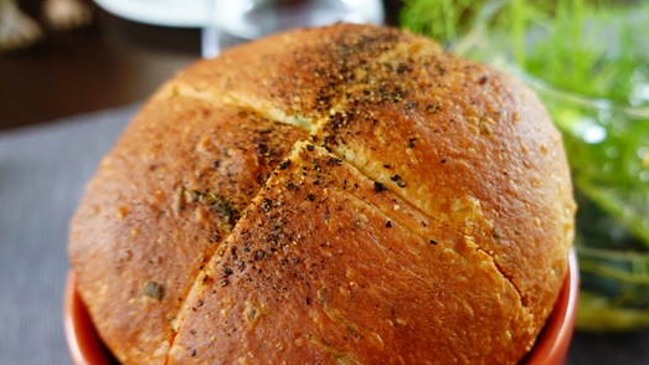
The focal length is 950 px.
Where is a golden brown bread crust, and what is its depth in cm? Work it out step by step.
Position in the image: (326, 237)
Opposite edges: (81, 289), (568, 185)
Size in the image = √((568 − 81)² + (289 − 185)²) = 498 px
Real size ≈ 12.0 cm
Depth = focal length × real size / size in the image = 950 × 12.0 / 498 = 22.9 cm
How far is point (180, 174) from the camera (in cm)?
23.5
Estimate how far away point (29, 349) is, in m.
0.313
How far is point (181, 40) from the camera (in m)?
0.467
